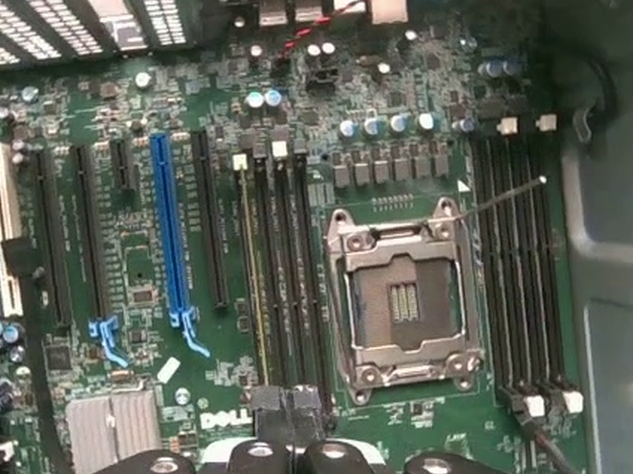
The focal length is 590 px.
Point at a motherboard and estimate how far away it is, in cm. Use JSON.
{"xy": [247, 213], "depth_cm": 27.7}
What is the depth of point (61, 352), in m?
0.307
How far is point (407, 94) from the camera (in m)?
0.309
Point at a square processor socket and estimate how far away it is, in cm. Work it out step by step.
Position in the image: (404, 275)
Edges: (395, 222), (412, 382)
Apparent size = √((412 - 395)² + (382 - 222)²) = 161 px
Actual size ≈ 8.5 cm
Depth = focal length · actual size / apparent size = 590 · 8.5 / 161 = 31.1 cm
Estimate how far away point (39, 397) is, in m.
0.302
